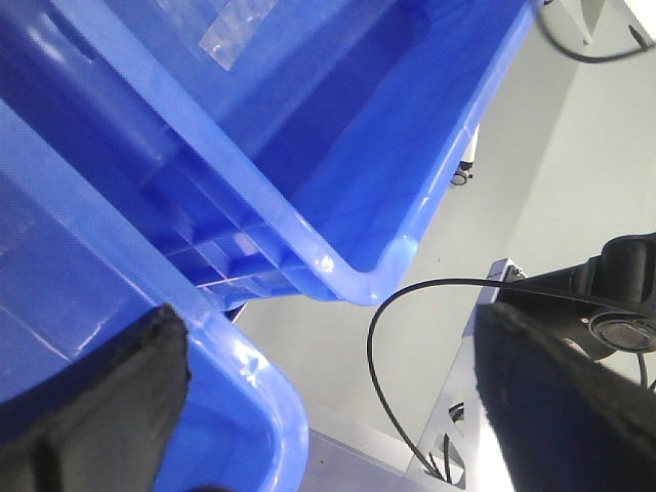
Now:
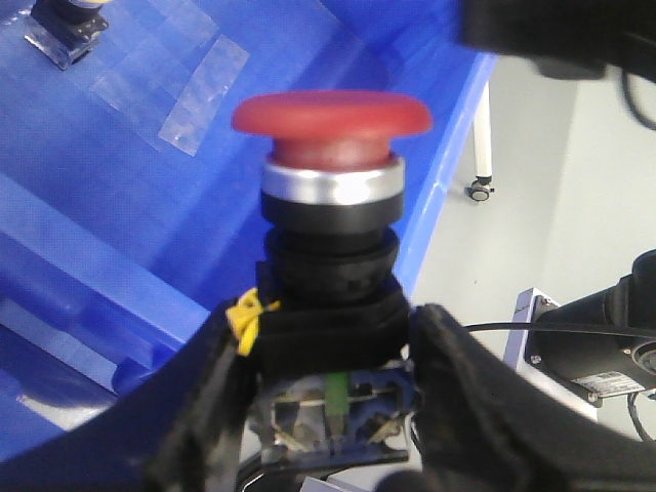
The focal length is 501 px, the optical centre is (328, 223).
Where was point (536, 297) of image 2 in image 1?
[509, 266]
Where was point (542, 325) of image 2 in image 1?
[514, 285]
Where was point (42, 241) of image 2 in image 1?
[152, 92]
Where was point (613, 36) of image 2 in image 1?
moved
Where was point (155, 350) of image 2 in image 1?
[198, 227]
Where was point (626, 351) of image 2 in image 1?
[584, 320]
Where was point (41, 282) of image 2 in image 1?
[137, 132]
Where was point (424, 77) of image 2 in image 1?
[454, 39]
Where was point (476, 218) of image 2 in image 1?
[450, 200]
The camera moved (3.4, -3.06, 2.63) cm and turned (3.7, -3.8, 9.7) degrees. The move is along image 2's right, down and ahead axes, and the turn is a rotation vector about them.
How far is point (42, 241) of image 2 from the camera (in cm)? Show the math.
Same point in image 1: (152, 92)
Lens distortion: small
Corrected for the turn = (152, 92) rotated by (-3.7, 3.8, -9.7) degrees = (174, 156)
Parallax in x = 174 - 42 = 132 px
Pixels from centre = 174 - 328 = -154 px
Depth = (focal length * move right - pixels from centre * move ahead) / parallax = (501 * 3.4 - (-154) * 2.63) / 132 = (1703.4 - (-405.02)) / 132 = 2108.42 / 132 = 16.0 cm
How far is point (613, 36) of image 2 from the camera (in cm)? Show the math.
Same point in image 1: it moved, so can't triangulate
Estimated depth ≈ 13.5 cm
